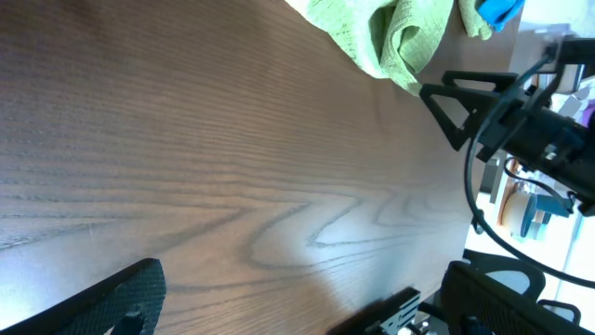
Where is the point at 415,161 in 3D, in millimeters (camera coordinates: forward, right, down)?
(514, 196, -12)

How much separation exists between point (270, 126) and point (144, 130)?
0.11 metres

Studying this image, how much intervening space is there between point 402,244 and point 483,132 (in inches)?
12.07

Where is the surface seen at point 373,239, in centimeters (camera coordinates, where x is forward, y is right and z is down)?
(46.6, 11.3, 11.0)

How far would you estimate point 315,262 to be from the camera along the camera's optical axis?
1.218ft

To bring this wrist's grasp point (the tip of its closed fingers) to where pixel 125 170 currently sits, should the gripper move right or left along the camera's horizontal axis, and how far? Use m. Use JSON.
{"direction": "left", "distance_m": 0.113}

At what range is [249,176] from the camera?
0.886 ft

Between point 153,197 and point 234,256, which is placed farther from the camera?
point 234,256

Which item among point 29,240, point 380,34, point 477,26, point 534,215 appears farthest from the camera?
point 534,215

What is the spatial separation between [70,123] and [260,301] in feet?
0.78

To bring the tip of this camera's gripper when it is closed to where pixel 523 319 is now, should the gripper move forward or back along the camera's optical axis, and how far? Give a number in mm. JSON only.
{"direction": "back", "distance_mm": 34}

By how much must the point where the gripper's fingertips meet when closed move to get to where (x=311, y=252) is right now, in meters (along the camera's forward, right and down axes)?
(0.267, 0.015, 0.067)

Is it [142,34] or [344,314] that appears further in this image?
[344,314]

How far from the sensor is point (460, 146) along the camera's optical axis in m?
0.31

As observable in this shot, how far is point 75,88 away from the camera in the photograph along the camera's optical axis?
0.17 metres

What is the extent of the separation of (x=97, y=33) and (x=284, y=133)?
0.532 ft

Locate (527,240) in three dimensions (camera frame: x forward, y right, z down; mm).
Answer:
(1180, 899, 285)

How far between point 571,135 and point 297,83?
0.26 metres

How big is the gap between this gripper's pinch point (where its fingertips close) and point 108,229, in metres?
0.16

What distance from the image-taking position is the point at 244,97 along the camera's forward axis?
248mm

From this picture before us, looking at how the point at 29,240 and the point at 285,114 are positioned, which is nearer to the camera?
the point at 29,240

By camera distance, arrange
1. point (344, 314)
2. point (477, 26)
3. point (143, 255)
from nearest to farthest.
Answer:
point (143, 255) < point (344, 314) < point (477, 26)

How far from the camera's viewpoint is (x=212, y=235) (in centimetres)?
25.5

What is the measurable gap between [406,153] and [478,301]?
434 mm

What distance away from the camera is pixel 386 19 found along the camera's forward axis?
347 millimetres

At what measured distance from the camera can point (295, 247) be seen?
0.34 meters

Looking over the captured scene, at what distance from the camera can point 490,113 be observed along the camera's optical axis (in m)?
0.28
